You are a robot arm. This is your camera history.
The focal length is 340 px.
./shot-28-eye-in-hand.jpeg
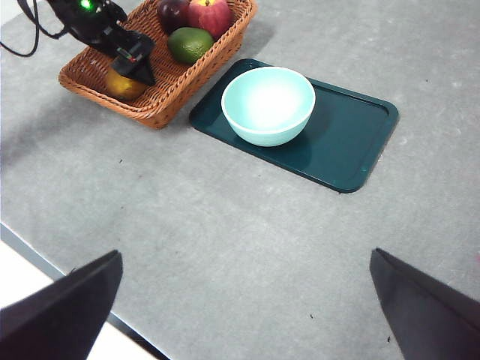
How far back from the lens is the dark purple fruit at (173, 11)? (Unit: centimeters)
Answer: 54.5 cm
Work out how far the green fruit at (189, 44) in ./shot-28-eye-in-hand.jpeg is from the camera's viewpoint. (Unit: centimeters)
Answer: 51.6 cm
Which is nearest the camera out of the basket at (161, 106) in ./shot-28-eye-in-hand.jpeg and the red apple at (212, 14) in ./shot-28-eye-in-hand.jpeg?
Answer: the basket
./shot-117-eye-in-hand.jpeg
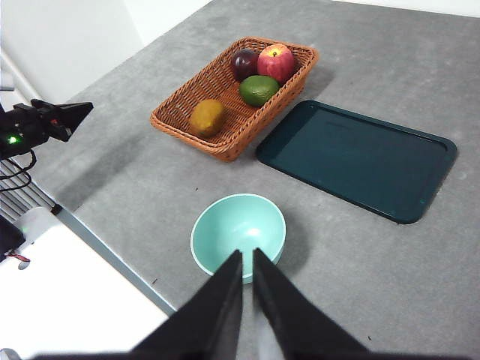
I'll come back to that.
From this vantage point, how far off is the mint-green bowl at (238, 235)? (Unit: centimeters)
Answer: 46.4 cm
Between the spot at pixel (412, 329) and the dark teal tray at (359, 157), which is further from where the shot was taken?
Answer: the dark teal tray at (359, 157)
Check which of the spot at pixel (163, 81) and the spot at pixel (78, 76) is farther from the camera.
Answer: the spot at pixel (78, 76)
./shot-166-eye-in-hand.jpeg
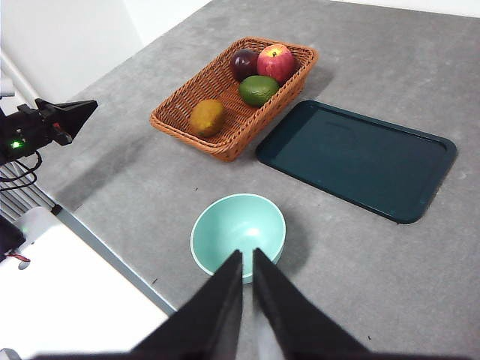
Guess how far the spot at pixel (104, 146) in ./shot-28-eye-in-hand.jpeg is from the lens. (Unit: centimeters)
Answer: 49.3 cm
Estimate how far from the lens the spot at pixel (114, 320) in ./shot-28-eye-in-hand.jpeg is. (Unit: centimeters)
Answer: 36.1 cm
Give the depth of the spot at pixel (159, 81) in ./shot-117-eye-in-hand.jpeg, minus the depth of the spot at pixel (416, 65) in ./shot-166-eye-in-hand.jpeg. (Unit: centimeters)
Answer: 16.0 cm
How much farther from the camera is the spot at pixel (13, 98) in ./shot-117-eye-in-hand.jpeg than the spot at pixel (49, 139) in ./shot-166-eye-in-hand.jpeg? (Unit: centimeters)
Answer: 81.3 cm
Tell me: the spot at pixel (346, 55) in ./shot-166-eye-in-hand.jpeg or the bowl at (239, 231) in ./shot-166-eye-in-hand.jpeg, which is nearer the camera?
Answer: the bowl at (239, 231) in ./shot-166-eye-in-hand.jpeg
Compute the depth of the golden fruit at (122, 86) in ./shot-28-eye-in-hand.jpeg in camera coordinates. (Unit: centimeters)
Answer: 49.1 cm
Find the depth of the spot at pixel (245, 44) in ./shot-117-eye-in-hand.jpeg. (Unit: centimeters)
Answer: 69.5 cm
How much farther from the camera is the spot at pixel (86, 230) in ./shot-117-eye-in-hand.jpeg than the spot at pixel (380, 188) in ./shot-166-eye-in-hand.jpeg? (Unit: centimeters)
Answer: 7.7 cm
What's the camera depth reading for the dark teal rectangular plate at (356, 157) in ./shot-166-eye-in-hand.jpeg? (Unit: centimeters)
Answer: 51.3 cm
